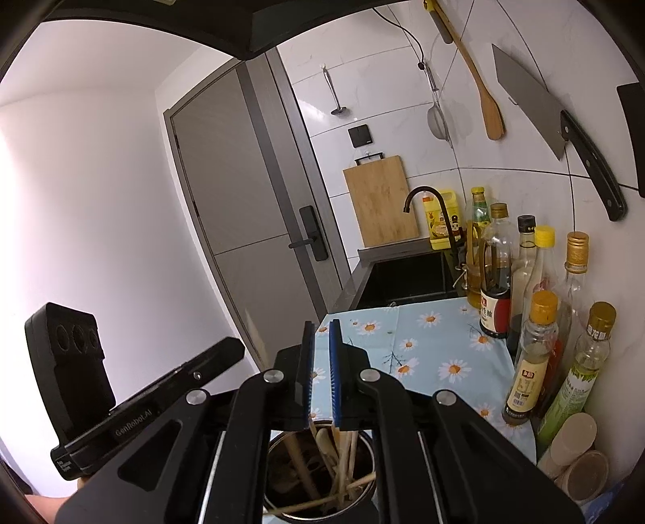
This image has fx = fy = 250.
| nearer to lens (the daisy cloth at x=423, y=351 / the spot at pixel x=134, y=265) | the daisy cloth at x=423, y=351 |
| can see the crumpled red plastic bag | no |
